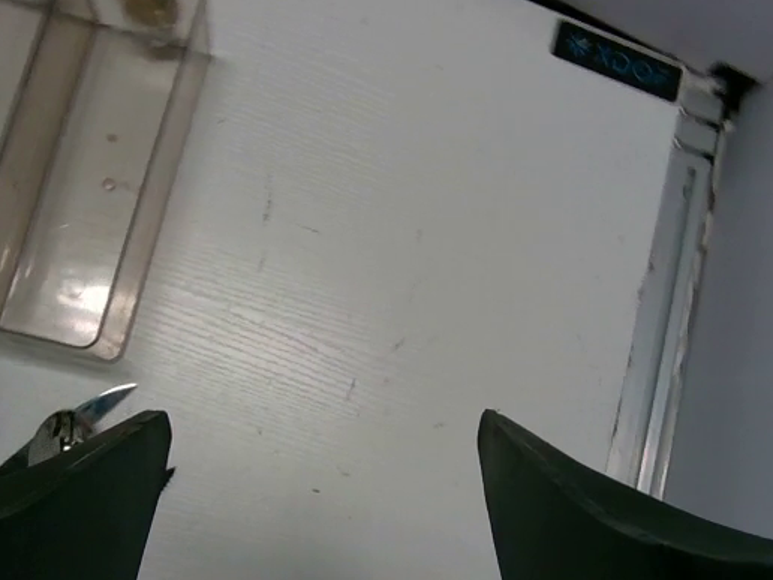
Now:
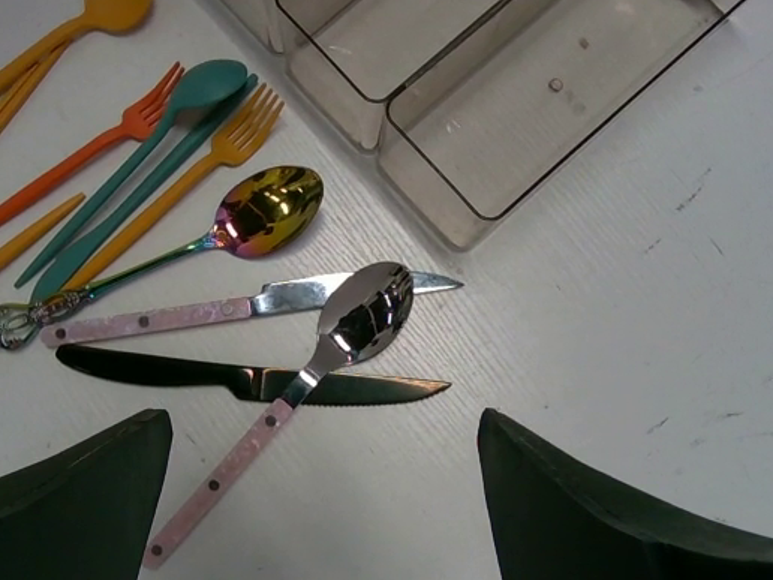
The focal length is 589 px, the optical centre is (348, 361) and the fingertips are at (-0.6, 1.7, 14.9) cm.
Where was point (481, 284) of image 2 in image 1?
[150, 374]
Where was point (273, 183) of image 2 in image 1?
out of view
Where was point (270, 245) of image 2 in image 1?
out of view
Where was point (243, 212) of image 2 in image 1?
out of view
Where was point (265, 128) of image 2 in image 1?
out of view
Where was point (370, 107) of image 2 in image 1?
out of view
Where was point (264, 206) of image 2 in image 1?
out of view
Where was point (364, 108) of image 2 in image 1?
out of view
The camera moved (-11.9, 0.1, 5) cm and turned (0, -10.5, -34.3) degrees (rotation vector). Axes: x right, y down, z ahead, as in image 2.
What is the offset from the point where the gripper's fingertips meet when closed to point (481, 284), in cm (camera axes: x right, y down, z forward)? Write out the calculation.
Same point in image 1: (150, 374)
Lens distortion: small
Without the rotation = (150, 374) rotated by (0, 10.5, 34.3) degrees = (284, 295)
Disparity in x = 284 − 481 = -197 px
Pixels from centre = 284 − 348 = -64 px
Depth = (focal length × move right − pixels from centre × move ahead) / disparity = (589 × (-11.9) − (-64) × 5) / (-197) = (-7009.1 − (-320)) / (-197) = -6689.1 / (-197) = 34.0 cm
Right of the camera = (x − centre x) × depth / focal length = (481 − 348) × 34.0 / 589 = 7.7 cm
Down from the camera = (y − centre y) × depth / focal length = (284 − 361) × 34.0 / 589 = -4.4 cm
Offset = (right, down, depth) − fingertips = (7.7, -4.4, 34.0) − (-0.6, 1.7, 14.9) = (8.3, -6.1, 19.1) cm
Is that point where the fingertips would close? no
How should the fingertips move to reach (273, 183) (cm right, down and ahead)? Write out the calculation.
Same point in image 1: out of view, so can't triangulate
Depth by eye ≈ 30.9 cm
Right of the camera = (x − centre x) × depth / focal length = (273 − 348) × 30.9 / 589 = -3.9 cm
Down from the camera = (y − centre y) × depth / focal length = (183 − 361) × 30.9 / 589 = -9.3 cm
Offset = (right, down, depth) − fingertips = (-3.9, -9.3, 30.9) − (-0.6, 1.7, 14.9) = (-3.3, -11.0, 16.0) cm
Is that point where the fingertips would close? no
